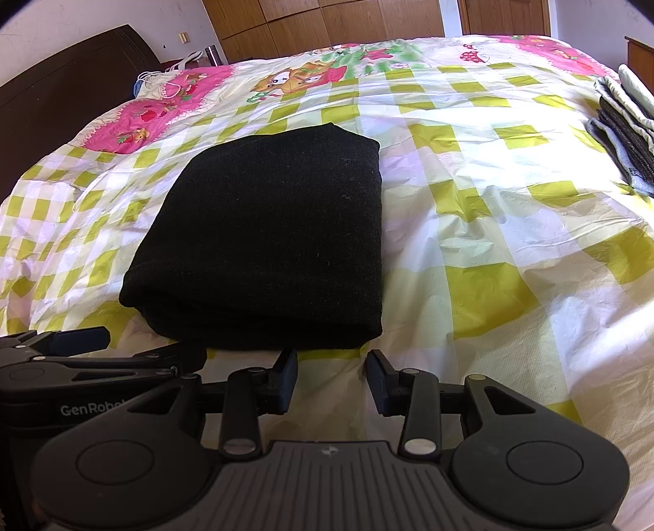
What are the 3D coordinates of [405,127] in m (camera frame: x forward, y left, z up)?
(0.332, -0.093, 0.166)

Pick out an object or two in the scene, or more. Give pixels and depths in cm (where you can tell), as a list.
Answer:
- checked bedspread (491,254): 19.1 cm
- black pants (268,228): 20.6 cm
- dark headboard (59,89)

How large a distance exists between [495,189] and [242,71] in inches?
45.75

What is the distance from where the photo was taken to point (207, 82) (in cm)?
103.4

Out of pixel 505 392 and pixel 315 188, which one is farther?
pixel 315 188

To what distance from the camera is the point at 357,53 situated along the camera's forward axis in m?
0.787

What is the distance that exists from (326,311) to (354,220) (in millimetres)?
75

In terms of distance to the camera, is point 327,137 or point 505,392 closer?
point 505,392

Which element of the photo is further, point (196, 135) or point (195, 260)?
point (196, 135)

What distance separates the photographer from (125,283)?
19.6 centimetres

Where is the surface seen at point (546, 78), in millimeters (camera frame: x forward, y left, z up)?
(386, -409, 363)

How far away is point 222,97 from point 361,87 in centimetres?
52.9

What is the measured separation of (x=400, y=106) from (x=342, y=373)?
1.174 feet

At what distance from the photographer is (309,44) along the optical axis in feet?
6.136

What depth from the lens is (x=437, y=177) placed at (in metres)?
0.270

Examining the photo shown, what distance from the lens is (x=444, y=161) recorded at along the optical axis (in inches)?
11.13

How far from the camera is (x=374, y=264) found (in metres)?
0.182

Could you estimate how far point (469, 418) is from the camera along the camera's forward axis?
0.070 metres
